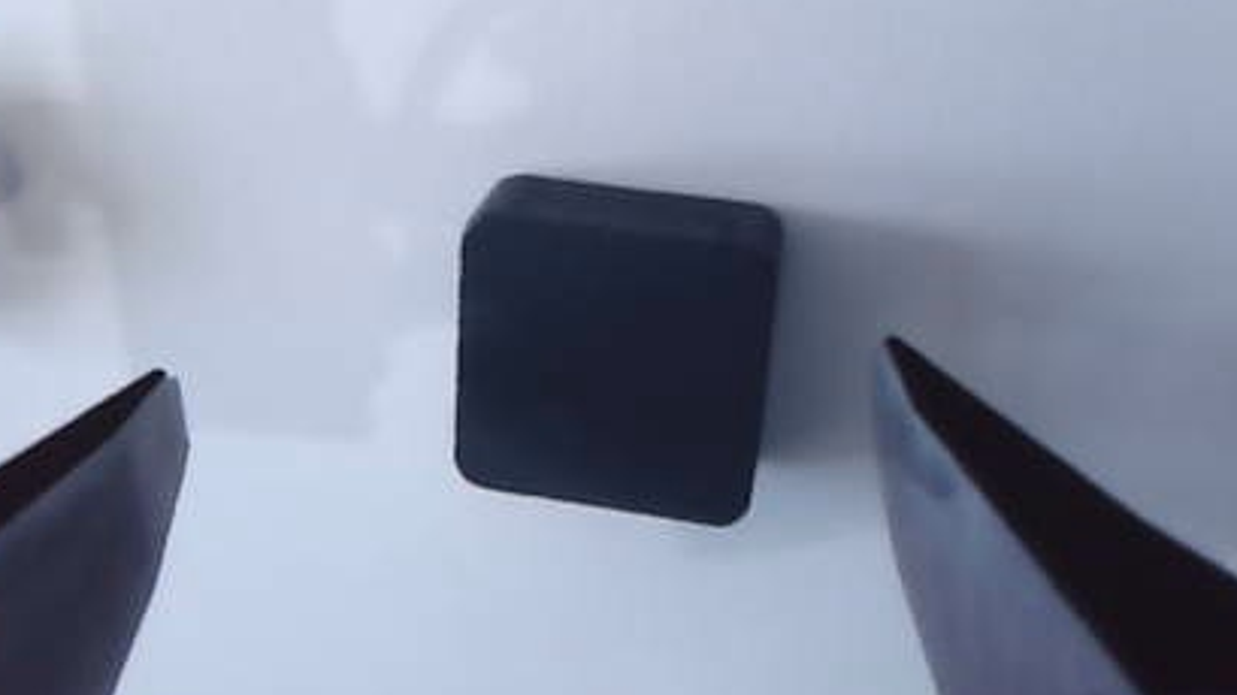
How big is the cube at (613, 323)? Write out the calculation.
True size ≈ 3.3 cm
Edges: (591, 506), (631, 188)
Apparent size = √((631 − 591)² + (506 − 188)²) = 321 px
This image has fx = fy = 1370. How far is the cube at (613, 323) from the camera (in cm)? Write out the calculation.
Depth = focal length × true size / apparent size = 1370 × 3.3 / 321 = 14.1 cm
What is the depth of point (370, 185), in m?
0.148
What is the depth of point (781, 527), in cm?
15.4
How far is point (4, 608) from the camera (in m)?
0.085
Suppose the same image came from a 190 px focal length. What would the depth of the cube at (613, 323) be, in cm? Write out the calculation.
Depth = focal length × true size / apparent size = 190 × 3.3 / 321 = 2.0 cm
